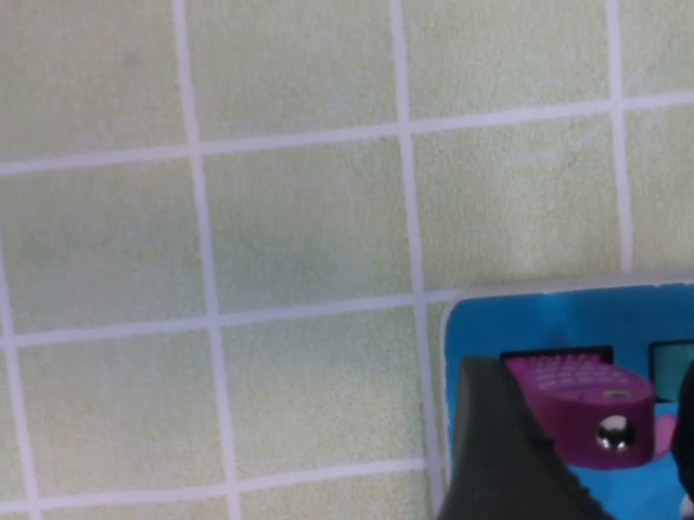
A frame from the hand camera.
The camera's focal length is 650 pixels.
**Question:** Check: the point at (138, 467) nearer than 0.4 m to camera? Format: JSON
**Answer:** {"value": true}

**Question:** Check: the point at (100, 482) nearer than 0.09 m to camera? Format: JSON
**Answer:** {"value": false}

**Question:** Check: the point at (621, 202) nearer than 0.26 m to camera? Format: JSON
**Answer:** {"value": true}

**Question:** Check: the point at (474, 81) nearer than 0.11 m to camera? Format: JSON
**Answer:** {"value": false}

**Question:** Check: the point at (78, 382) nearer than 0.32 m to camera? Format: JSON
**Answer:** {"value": true}

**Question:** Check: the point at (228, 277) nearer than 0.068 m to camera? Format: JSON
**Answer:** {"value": false}

